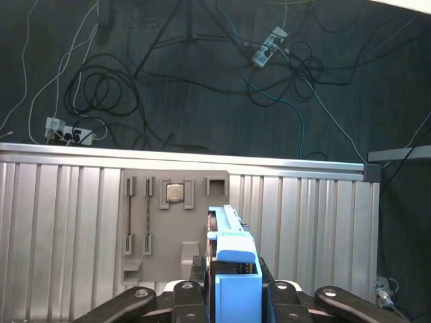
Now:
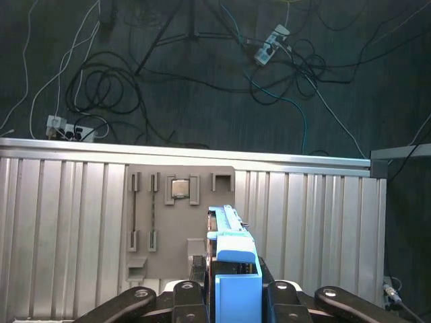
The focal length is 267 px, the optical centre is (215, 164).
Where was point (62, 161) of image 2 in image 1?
[59, 166]
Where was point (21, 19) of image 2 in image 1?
[20, 22]
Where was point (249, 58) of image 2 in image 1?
[247, 60]
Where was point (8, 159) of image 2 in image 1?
[5, 164]
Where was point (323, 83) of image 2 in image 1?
[321, 85]
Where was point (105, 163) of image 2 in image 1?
[101, 168]
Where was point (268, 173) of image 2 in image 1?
[262, 177]
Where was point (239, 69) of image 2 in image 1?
[237, 71]
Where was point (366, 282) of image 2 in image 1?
[358, 286]
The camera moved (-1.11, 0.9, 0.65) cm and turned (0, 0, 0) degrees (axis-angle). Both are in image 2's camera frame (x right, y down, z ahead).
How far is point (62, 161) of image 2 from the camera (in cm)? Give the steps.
Same point in image 1: (59, 166)
Lens distortion: small
Without the rotation = (59, 166) rotated by (0, 0, 0) degrees = (59, 166)
Parallax in y = 166 − 161 = 5 px, too small to triangulate
Estimated depth ≈ 51.0 cm
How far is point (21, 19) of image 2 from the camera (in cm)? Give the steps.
Same point in image 1: (20, 22)
Lens distortion: small
Without the rotation = (20, 22) rotated by (0, 0, 0) degrees = (20, 22)
Parallax in y = 22 − 19 = 3 px, too small to triangulate
Estimated depth ≈ 133.8 cm
